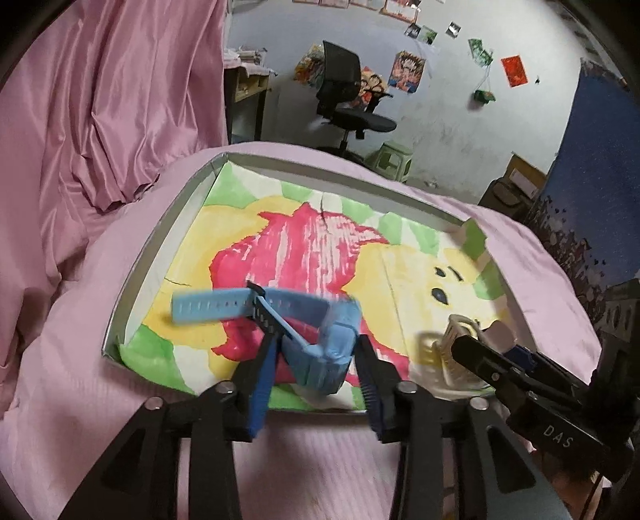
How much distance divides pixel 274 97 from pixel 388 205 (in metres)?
1.802

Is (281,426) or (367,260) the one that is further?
(367,260)

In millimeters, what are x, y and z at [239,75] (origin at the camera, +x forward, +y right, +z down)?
(577, -256, -673)

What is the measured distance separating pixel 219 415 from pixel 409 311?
17.6 cm

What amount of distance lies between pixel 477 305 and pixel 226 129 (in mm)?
854

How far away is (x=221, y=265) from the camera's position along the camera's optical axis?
0.584 ft

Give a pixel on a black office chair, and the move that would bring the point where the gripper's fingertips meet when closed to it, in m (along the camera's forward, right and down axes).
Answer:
(348, 92), offset (1.122, 0.210, -1.242)

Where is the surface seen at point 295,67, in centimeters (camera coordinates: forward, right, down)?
(132.0, -15.5, -156.9)

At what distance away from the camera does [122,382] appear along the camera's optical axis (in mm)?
102

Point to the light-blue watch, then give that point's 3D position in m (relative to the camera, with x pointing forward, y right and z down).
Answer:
(334, 352), at (0.105, 0.008, 0.032)

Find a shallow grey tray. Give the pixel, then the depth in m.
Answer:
(158, 244), 0.145 m

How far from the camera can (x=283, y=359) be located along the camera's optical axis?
118mm

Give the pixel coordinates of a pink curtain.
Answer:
(100, 100)

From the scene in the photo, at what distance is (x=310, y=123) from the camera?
65.83 inches

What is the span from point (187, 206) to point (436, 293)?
0.813 feet

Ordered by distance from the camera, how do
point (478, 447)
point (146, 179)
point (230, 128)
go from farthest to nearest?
point (230, 128)
point (146, 179)
point (478, 447)

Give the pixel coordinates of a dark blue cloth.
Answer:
[592,180]

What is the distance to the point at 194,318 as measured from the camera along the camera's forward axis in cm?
13.4

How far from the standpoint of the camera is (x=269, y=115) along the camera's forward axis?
1.595m

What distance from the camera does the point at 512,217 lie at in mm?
1061

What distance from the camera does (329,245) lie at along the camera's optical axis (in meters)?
0.224

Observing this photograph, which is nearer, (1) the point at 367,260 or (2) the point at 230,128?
(1) the point at 367,260
